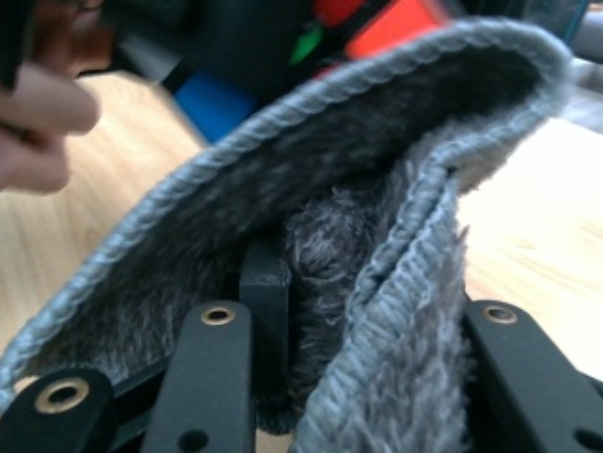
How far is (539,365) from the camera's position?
0.06 metres

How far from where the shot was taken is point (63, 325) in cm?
7.7

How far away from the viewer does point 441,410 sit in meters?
0.06

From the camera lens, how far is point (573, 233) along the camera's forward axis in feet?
0.91

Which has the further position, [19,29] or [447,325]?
[19,29]

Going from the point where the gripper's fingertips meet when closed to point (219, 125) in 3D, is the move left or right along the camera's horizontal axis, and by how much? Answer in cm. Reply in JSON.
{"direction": "left", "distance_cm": 2.4}

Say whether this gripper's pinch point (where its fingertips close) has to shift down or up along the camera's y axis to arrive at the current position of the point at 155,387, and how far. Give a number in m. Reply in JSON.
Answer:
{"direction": "down", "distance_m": 0.019}

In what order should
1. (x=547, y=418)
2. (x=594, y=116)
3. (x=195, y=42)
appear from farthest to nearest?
(x=594, y=116), (x=195, y=42), (x=547, y=418)

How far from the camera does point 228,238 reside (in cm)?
9.2

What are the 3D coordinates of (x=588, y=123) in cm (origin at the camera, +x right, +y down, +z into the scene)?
(152.5, -54.5, 216.2)

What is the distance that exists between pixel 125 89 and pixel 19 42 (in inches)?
13.83

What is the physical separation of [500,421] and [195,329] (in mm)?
49

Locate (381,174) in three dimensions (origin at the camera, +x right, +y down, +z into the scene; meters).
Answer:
(0.017, -0.011, 0.088)

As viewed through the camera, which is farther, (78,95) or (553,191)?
(553,191)

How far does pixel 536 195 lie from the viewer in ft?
1.02

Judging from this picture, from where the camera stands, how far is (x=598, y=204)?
30.9cm

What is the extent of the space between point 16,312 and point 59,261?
0.117 feet

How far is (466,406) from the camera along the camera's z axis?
65 millimetres

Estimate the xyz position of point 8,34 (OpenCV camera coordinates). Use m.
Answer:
(-0.068, -0.044, 0.094)

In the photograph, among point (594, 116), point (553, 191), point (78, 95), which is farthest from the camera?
point (594, 116)

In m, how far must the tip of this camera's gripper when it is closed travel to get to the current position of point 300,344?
0.03

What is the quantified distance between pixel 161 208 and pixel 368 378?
0.153ft

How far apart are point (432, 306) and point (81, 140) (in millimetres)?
331

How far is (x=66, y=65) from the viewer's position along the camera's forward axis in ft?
0.50

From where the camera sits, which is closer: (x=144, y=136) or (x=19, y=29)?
(x=19, y=29)

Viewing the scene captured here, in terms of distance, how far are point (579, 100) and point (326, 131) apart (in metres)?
2.97

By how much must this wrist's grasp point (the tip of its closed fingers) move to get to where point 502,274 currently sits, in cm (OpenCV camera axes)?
(10.8, 1.9, 12.5)
